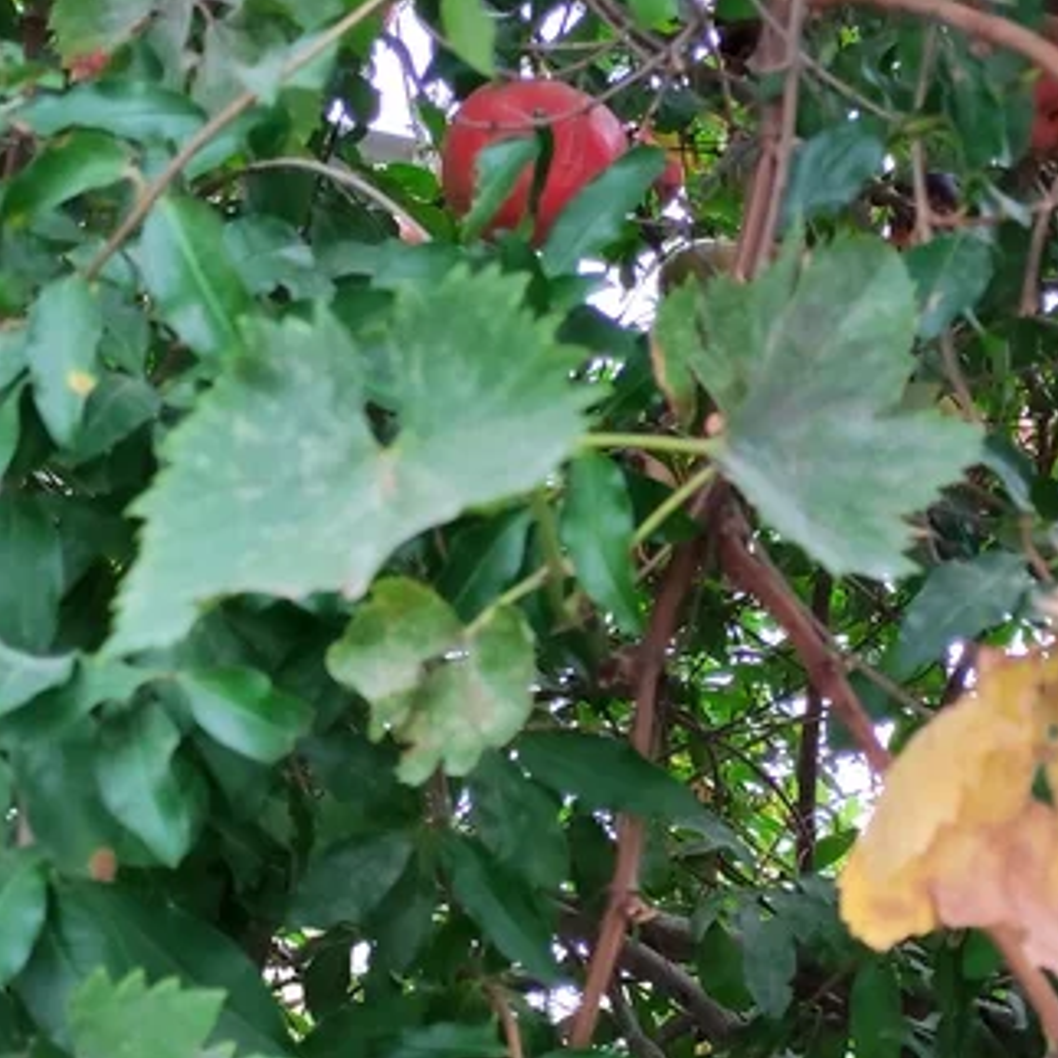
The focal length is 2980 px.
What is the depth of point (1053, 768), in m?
0.704
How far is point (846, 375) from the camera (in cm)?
79.2
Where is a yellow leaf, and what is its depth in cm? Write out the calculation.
Position in the image: (1013, 830)
Edge pixels: (984, 656), (1053, 974)
Apparent size = sqrt((1053 - 984)**2 + (974 - 656)**2) = 325 px
Real size ~ 7.6 cm
Depth = focal length * real size / apparent size = 2980 * 7.6 / 325 = 69.7 cm
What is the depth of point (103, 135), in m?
0.824
